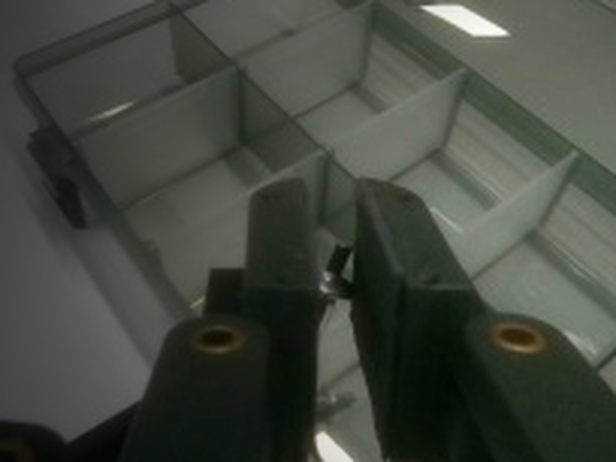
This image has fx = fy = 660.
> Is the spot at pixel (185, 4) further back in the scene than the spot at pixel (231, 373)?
Yes
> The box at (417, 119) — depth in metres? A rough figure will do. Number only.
0.23
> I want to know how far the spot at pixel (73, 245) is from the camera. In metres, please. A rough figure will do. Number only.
0.23
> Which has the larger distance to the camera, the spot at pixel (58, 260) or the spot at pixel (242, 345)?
spot at pixel (58, 260)
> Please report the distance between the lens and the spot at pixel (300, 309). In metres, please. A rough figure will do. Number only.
0.08
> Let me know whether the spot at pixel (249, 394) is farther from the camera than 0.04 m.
Yes
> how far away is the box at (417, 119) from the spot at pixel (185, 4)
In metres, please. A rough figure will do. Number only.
0.10
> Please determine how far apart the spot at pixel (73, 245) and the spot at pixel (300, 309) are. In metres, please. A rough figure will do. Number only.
0.17
